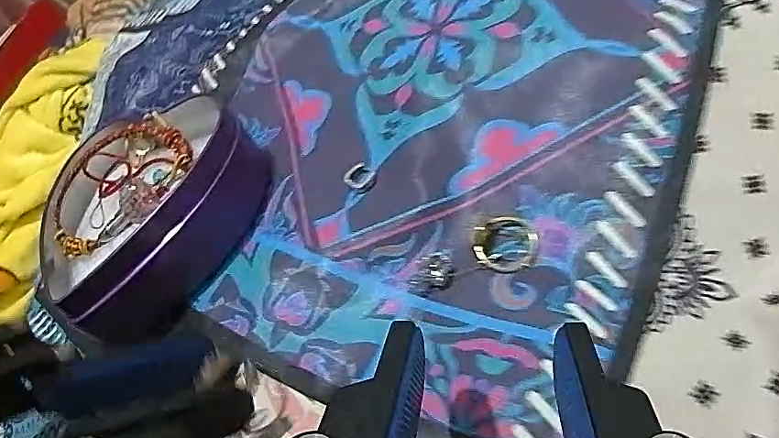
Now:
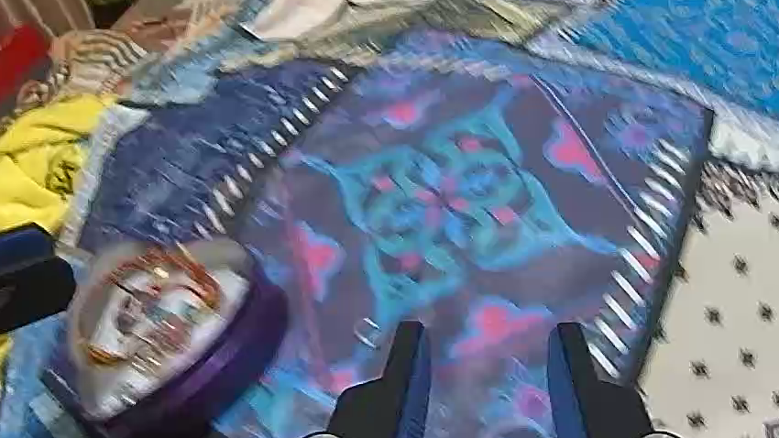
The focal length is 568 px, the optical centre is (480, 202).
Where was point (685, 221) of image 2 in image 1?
[715, 22]
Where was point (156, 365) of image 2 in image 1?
[121, 235]
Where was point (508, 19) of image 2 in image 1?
out of view
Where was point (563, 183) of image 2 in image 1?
out of view
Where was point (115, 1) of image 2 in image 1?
out of view
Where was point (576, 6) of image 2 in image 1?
out of view
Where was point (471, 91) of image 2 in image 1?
out of view
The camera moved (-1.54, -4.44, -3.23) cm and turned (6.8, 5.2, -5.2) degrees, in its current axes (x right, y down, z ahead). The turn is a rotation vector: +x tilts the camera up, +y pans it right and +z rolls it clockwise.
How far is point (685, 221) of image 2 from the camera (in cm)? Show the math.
Same point in image 1: (715, 22)
Lens distortion: too large to triangulate
Estimated depth: about 23.0 cm
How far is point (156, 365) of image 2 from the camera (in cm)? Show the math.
Same point in image 1: (121, 235)
Lens distortion: too large to triangulate
Estimated depth: about 18.8 cm
